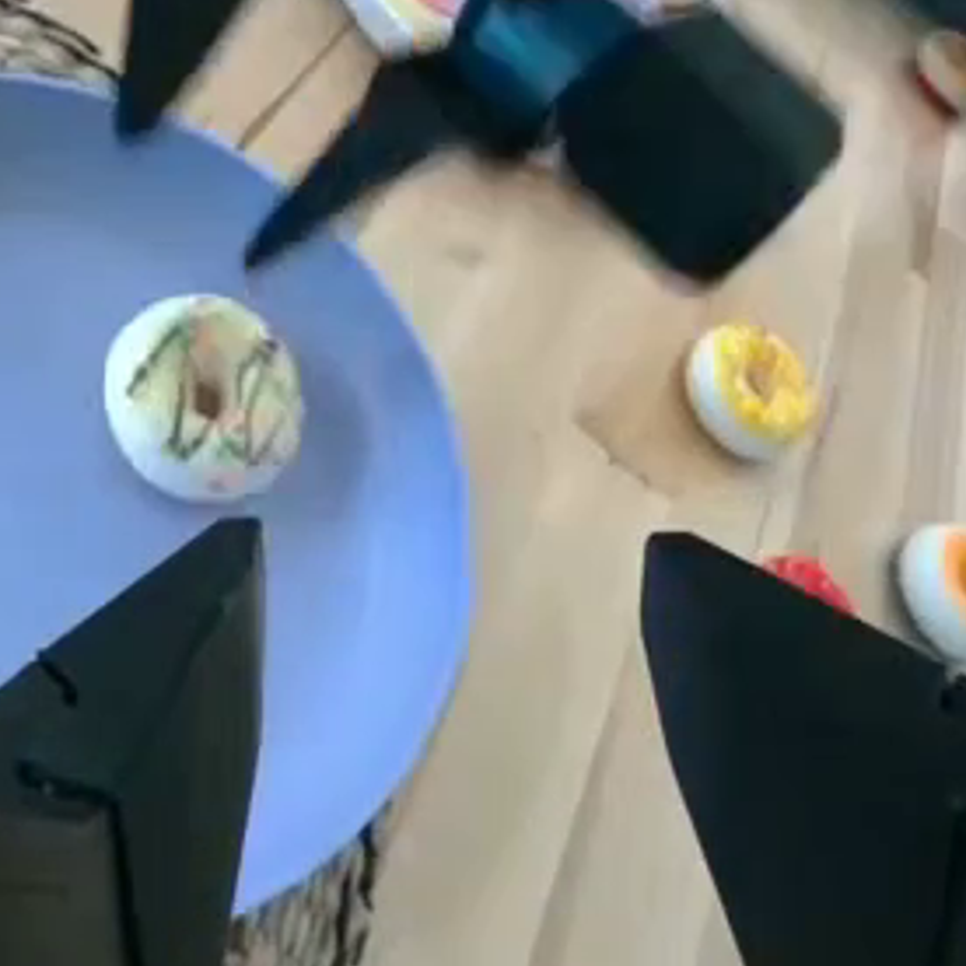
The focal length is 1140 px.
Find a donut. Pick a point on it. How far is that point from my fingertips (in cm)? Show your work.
Where the fingertips would meet: pixel (472, 576), depth ≈ 11.0 cm
Donut: pixel (208, 397), depth ≈ 26.8 cm
Ahead = object depth - fingertip depth = 26.8 - 11.0 = 15.8 cm
Right of the fingertips ≈ -4.8 cm
Down from the fingertips ≈ -1.5 cm
Straight-line distance = √(ahead² + right² + down²) = √(15.8² + (-4.8)² + (-1.5)²) = 16.6 cm
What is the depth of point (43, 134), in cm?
28.3
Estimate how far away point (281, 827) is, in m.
0.23
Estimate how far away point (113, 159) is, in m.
0.29
